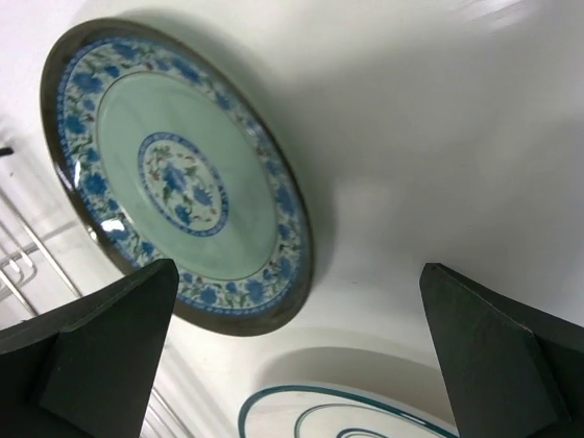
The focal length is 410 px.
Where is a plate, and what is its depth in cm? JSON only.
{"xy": [172, 169], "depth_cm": 18.1}
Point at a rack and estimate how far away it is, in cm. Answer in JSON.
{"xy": [0, 244], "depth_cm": 34.7}
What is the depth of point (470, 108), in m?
0.114
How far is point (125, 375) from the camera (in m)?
0.108
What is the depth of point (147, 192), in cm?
19.8
